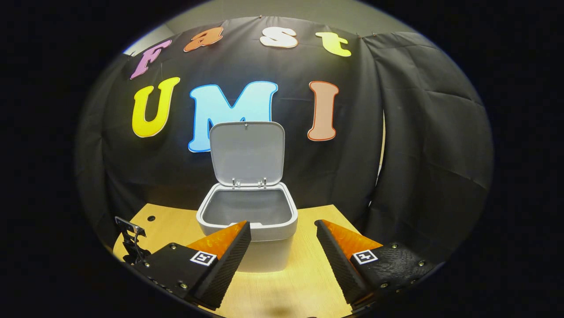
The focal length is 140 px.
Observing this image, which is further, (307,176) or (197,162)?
(307,176)

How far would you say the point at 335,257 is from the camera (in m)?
0.08

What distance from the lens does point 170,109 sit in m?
0.40

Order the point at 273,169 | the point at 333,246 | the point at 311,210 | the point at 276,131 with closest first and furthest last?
1. the point at 333,246
2. the point at 276,131
3. the point at 273,169
4. the point at 311,210

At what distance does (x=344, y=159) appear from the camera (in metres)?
0.65

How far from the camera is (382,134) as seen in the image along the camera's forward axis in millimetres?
562

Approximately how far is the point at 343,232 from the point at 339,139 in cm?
58.2

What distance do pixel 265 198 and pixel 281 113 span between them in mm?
352

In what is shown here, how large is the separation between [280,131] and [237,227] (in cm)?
26.8

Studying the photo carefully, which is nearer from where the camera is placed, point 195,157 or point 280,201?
point 280,201

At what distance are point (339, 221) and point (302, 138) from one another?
1.541 ft

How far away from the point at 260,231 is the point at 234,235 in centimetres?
12.8

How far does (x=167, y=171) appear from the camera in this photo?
467 millimetres

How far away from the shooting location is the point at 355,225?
2.447ft

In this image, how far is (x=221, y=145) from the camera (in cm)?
32.5

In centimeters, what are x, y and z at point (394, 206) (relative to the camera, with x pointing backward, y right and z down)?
(-49.8, 54.5, 23.8)

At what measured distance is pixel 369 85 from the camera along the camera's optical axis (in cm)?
51.9

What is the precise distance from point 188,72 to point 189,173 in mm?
503

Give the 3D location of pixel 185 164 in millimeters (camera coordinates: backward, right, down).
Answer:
(-481, -398, 9)

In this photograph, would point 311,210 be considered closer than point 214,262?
No

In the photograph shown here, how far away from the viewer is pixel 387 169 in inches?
21.71

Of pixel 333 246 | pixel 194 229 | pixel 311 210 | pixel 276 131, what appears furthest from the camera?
pixel 311 210

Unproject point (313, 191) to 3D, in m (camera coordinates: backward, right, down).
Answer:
(-0.675, 0.150, 0.159)
